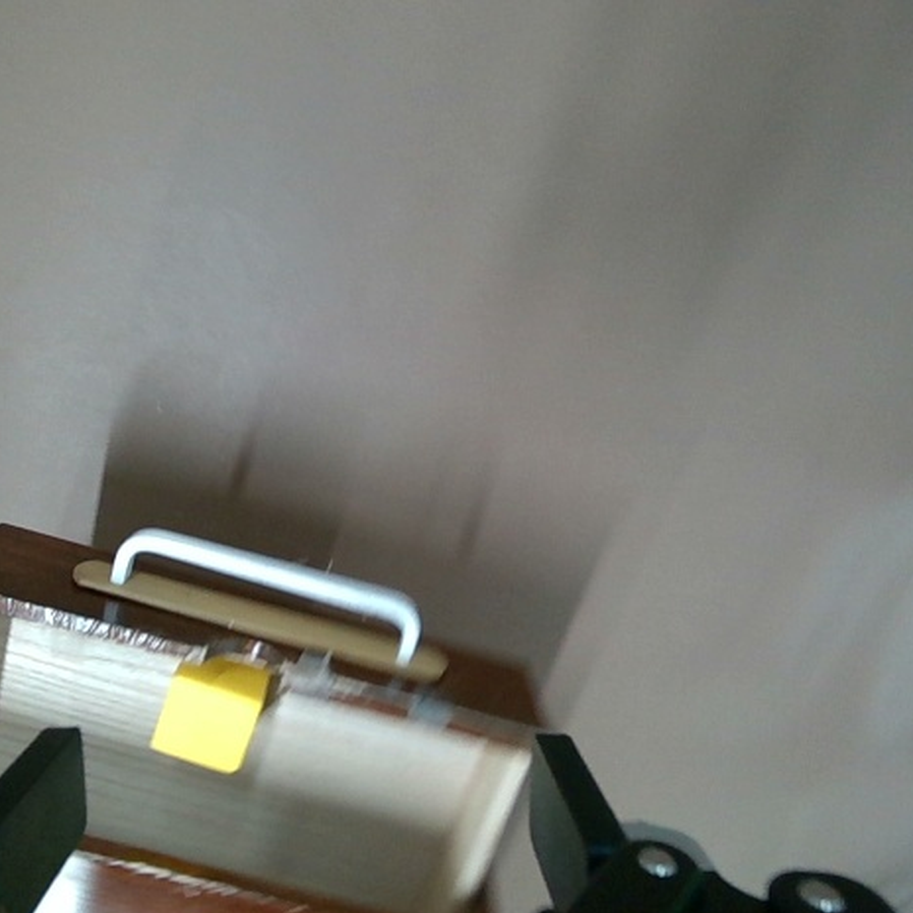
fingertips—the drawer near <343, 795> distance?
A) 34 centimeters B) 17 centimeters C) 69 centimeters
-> A
